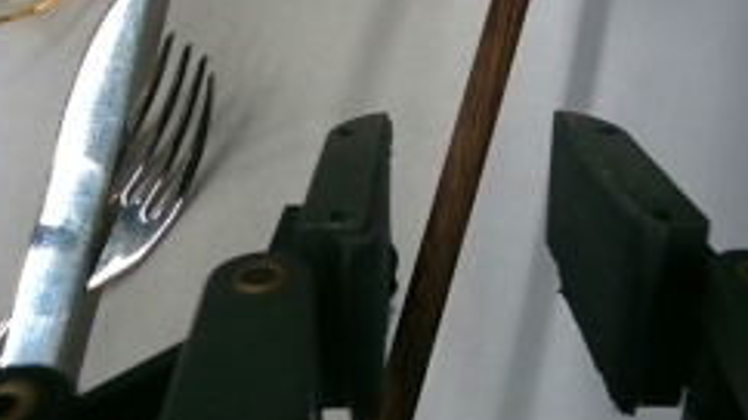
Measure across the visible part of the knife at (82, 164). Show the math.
Actual size ≈ 1.4 cm
Edge pixels: (54, 157), (111, 172)
Size in the image = √((111 − 54)² + (172 − 157)²) = 59 px
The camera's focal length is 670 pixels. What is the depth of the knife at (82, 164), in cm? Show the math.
Depth = focal length × actual size ÷ size in the image = 670 × 1.4 ÷ 59 = 15.9 cm
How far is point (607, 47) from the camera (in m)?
0.164
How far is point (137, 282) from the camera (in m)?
0.156
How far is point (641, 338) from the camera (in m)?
0.076
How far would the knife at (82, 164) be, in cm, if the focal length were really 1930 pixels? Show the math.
Depth = focal length × actual size ÷ size in the image = 1930 × 1.4 ÷ 59 = 45.8 cm
